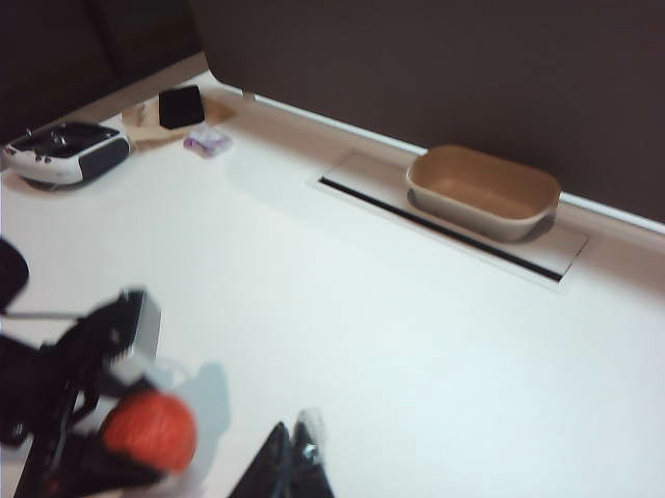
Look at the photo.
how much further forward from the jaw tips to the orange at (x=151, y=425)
Something like 6.7 inches.
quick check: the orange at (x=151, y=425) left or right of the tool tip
Left, judging by the image.
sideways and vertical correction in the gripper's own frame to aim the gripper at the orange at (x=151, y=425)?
You'd move 5.4 inches left and 8.7 inches down.
